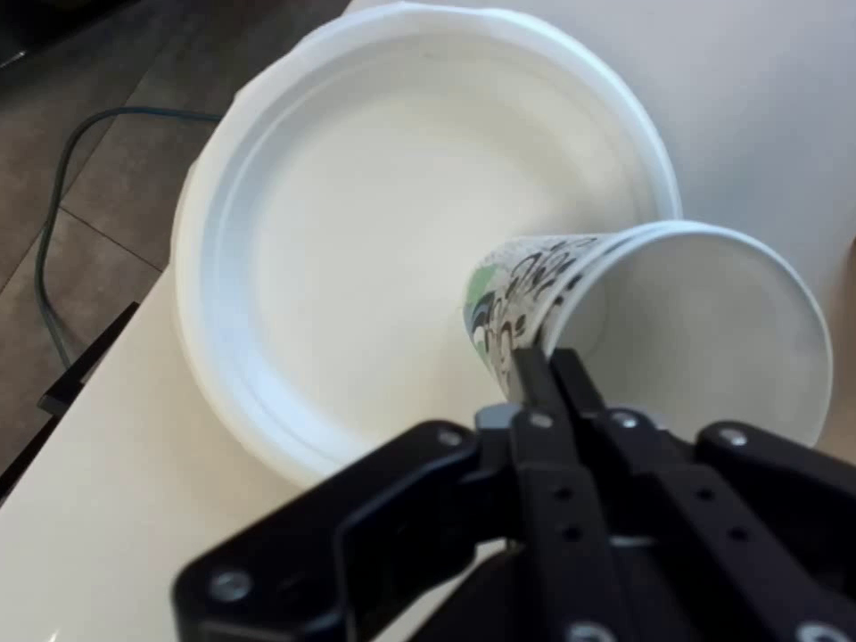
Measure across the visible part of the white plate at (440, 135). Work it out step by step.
Actual span ≈ 21.3 cm
Opposite edges: (213, 406), (572, 40)
Span in the image = √((572 - 213)² + (406 - 40)²) = 513 px
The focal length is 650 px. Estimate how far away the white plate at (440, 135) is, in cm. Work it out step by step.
Distance = focal length × actual span / span in the image = 650 × 21.3 / 513 = 27.0 cm
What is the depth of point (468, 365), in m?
0.315
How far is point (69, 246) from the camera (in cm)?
107.6
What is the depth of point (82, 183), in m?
1.051
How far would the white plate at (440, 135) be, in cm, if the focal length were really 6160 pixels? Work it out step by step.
Distance = focal length × actual span / span in the image = 6160 × 21.3 / 513 = 255.8 cm
